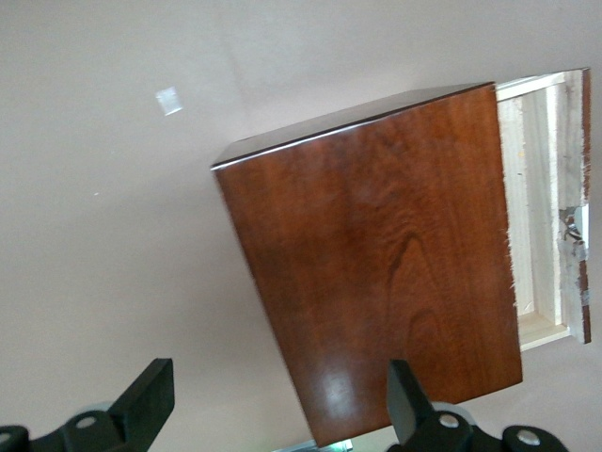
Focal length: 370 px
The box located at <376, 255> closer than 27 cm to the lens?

no

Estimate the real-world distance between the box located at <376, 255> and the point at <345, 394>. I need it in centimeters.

16.6 cm

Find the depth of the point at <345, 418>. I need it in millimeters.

414 mm

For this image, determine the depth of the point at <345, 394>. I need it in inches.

15.8 in

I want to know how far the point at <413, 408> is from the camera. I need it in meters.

0.113 m

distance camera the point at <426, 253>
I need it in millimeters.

358 mm

